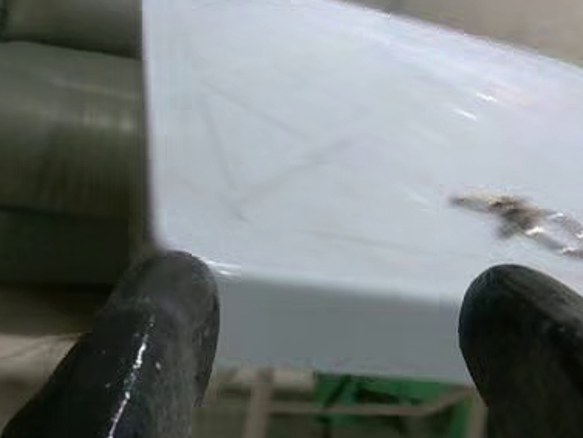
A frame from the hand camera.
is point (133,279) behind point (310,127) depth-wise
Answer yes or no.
No.
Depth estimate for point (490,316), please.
Around 9.4 centimetres.
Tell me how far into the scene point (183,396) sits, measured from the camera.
Around 7.7 centimetres.
